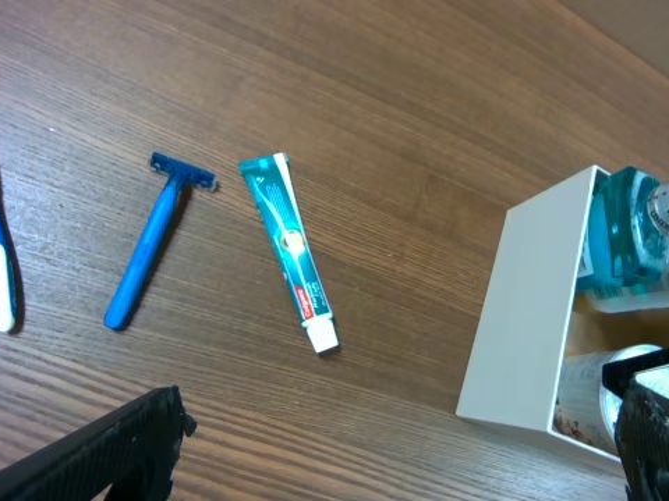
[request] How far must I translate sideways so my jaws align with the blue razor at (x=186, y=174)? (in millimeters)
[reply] left 140 mm
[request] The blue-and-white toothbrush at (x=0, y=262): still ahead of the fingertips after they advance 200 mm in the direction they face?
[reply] nope
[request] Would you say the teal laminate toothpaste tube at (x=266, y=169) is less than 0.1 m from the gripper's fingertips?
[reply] nope
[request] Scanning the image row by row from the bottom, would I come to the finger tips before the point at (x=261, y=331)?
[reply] yep
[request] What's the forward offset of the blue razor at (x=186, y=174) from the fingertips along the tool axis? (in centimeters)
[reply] 21.4 cm
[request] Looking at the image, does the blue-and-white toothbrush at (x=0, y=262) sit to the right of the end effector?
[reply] nope
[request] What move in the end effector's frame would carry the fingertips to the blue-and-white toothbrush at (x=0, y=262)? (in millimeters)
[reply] left 219 mm, down 41 mm, forward 146 mm
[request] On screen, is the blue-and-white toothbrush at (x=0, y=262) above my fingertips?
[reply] yep
